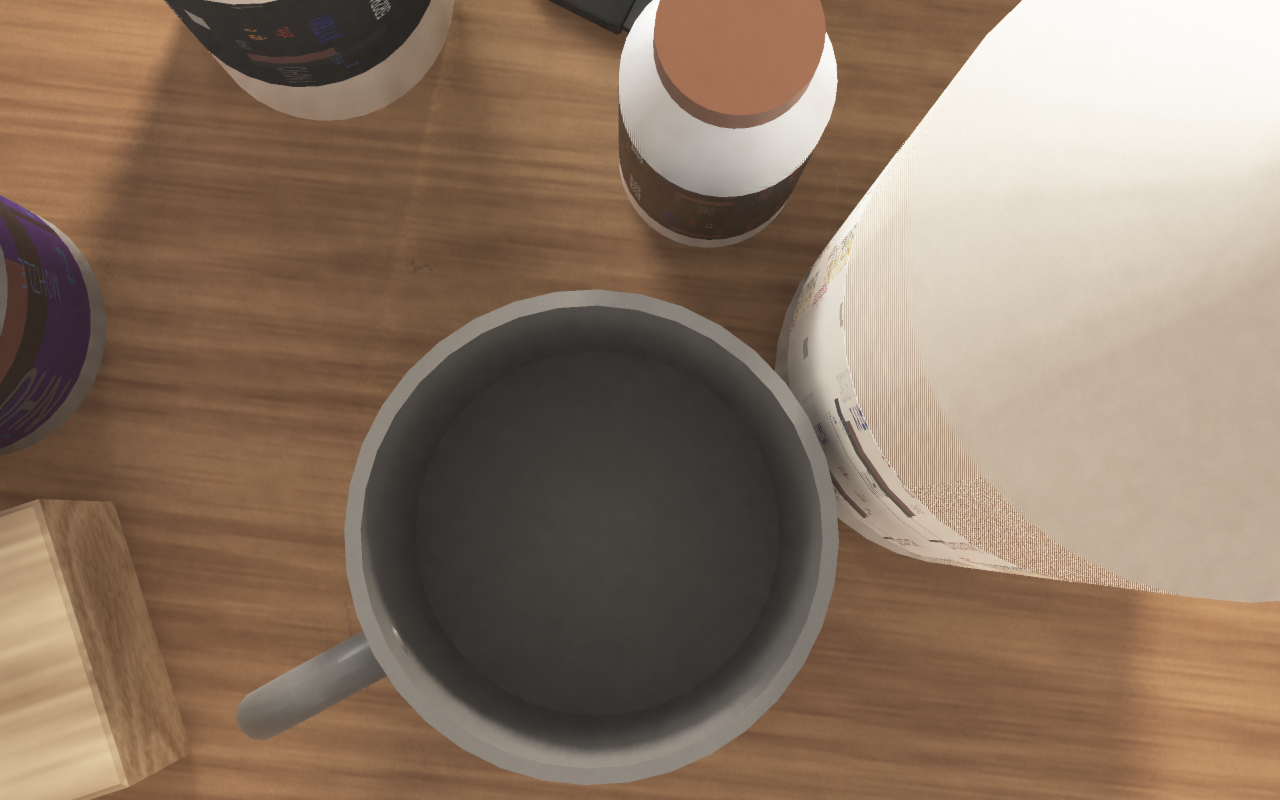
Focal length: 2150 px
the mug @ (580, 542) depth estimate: 0.500 meters
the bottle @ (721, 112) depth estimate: 0.375 meters
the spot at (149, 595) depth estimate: 0.503 meters
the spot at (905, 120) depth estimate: 0.511 meters
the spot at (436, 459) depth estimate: 0.501 meters
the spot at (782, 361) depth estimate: 0.484 meters
